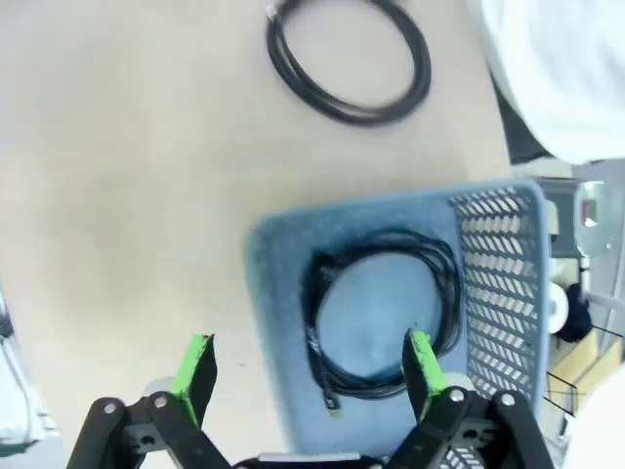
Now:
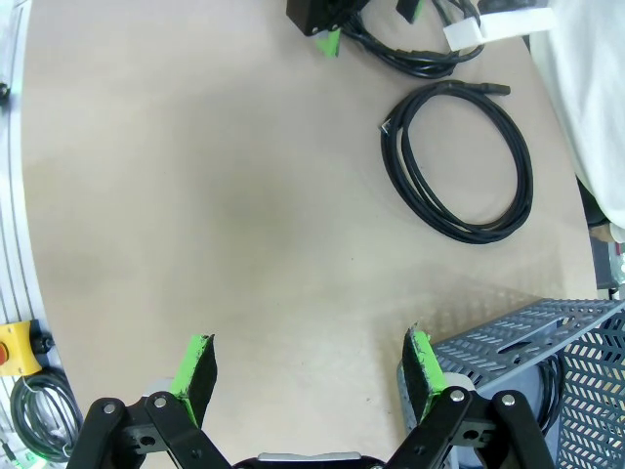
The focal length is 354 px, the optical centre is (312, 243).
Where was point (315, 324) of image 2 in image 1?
[185, 183]
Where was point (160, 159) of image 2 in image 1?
[85, 46]
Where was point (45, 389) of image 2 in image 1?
out of view
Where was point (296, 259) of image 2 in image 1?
[176, 123]
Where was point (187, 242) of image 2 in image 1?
[92, 109]
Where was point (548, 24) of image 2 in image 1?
out of view
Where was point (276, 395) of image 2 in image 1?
[146, 250]
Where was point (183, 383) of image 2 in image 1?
on the gripper
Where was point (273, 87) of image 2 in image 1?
out of view
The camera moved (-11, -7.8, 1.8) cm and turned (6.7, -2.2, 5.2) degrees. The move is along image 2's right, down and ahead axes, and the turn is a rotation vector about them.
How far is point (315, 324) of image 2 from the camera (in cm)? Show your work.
Same point in image 1: (185, 183)
Lens distortion: too large to triangulate
Depth by eye ≈ 29.8 cm
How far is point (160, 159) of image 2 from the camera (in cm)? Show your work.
Same point in image 1: (85, 46)
Lens distortion: too large to triangulate
Depth by eye ≈ 28.6 cm
